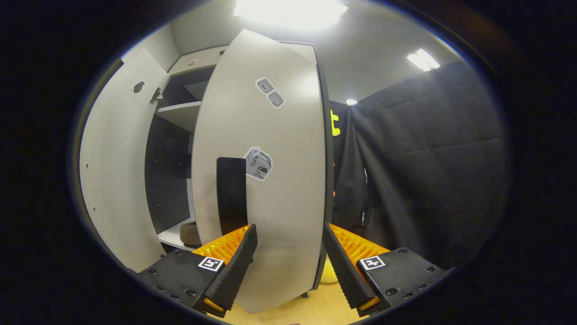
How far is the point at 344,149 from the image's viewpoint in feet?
3.672

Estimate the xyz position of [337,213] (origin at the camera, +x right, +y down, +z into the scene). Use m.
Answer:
(0.369, 0.410, 0.996)

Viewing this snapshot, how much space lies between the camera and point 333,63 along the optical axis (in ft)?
3.441

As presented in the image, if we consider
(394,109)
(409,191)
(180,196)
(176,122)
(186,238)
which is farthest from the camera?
(394,109)

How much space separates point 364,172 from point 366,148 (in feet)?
0.724

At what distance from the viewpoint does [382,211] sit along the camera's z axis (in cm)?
81.6

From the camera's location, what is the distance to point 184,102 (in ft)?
1.325

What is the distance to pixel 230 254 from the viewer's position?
9.0 cm

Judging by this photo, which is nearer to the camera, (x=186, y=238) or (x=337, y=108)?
(x=186, y=238)

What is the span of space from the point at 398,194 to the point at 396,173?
15.6 cm

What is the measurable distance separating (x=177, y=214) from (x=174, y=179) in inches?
6.17

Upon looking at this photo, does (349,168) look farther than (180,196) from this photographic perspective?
Yes

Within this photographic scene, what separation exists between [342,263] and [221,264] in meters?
0.086

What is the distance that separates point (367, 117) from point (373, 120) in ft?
0.263

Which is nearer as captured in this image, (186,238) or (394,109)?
(186,238)

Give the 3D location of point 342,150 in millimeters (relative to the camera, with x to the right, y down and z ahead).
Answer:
(431, -138, 1108)

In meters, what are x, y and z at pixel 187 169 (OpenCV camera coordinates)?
(-0.448, 0.020, 0.523)

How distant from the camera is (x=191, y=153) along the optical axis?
548mm

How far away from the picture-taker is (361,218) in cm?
95.7

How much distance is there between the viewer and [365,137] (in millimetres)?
1032

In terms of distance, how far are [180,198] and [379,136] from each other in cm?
127.1

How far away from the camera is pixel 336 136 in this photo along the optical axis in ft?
3.658

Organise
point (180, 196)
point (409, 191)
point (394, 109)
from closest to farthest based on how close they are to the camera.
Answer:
point (180, 196), point (409, 191), point (394, 109)
